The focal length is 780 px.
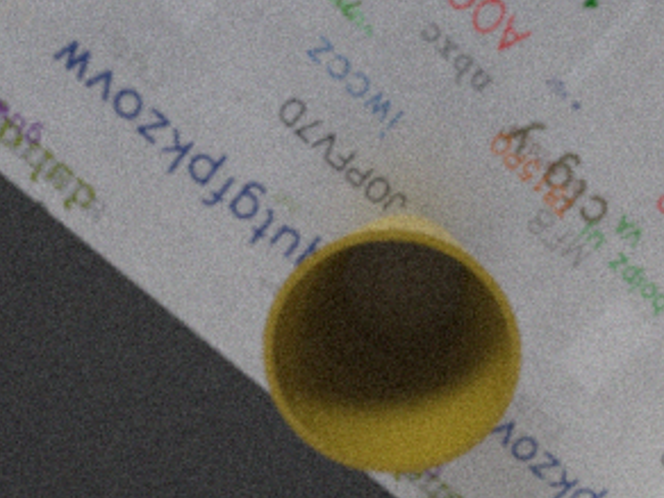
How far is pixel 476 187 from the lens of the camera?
1.018 feet

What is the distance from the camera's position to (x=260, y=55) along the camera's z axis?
1.020 feet

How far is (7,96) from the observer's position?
32.8 centimetres

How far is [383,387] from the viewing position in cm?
28.5

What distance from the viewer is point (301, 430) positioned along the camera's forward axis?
241 mm

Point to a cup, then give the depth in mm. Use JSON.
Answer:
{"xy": [392, 349], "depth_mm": 314}

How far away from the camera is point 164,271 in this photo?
335 millimetres

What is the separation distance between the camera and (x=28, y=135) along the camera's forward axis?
33.0 centimetres

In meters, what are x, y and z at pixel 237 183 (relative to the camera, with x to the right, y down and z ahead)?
(-0.037, -0.026, 0.323)

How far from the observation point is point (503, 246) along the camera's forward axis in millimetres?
314
